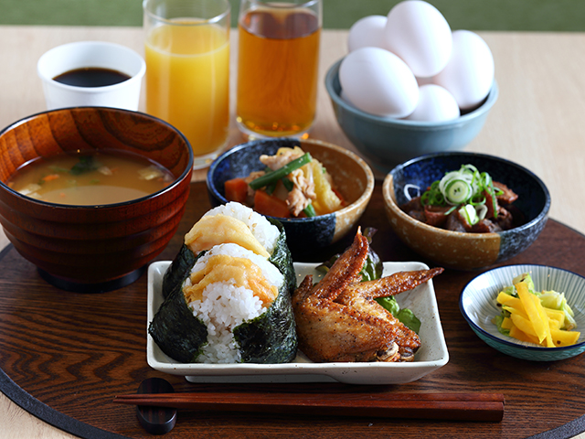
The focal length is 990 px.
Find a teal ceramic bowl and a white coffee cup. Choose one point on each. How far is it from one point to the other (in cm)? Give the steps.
Teal ceramic bowl: pixel (402, 133), depth ≈ 76.7 cm
White coffee cup: pixel (91, 60), depth ≈ 77.5 cm
Difference across the image ≈ 24.9 cm
Depth difference = 77.5 - 76.7 = 0.8 cm
Straight-line distance = √(difference across the image² + depth difference²) = √(24.9² + 0.8²) = 24.9 cm
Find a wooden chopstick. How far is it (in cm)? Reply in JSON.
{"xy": [335, 403], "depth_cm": 56.9}
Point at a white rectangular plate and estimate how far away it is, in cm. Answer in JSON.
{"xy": [305, 365], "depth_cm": 56.5}
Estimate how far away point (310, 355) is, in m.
0.592
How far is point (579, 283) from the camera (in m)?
0.653
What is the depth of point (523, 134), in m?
0.889
